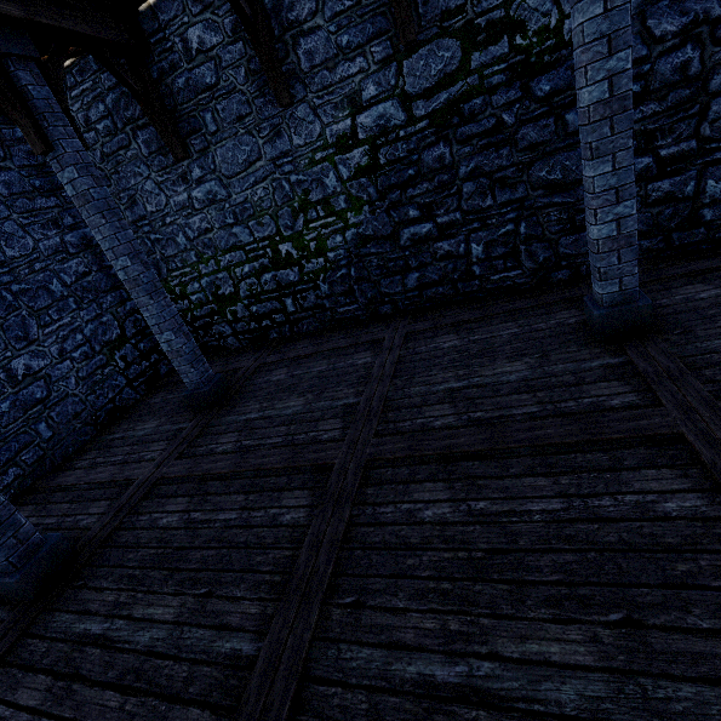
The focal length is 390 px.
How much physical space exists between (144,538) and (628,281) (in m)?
5.85

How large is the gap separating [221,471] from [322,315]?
428 centimetres

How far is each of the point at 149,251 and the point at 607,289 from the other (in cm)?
852

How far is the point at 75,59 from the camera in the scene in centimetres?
679

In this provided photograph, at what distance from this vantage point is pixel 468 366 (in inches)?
196

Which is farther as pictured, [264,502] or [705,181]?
[705,181]

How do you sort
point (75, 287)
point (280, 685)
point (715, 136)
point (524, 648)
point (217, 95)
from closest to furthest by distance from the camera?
point (524, 648)
point (280, 685)
point (715, 136)
point (217, 95)
point (75, 287)

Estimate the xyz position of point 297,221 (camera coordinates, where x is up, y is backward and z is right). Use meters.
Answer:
(2.62, -7.31, -1.20)

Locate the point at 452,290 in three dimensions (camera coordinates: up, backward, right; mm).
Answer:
(1241, -6955, 1624)

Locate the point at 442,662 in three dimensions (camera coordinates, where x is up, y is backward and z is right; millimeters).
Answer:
(-1753, -2238, 475)

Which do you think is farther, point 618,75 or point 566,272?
point 566,272

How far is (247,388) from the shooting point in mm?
6791

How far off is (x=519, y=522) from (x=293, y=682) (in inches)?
72.3

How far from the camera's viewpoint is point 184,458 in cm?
534

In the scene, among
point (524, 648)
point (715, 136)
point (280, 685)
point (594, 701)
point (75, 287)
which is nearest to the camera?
point (594, 701)

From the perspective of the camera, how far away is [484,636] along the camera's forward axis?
229 cm

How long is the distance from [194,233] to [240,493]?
232 inches

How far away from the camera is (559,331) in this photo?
5.01 metres

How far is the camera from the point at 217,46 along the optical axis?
6.21 m

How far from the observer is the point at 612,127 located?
3605mm

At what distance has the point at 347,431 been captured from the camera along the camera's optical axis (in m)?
4.60

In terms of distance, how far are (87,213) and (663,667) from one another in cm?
718

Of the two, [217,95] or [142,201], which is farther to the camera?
[142,201]
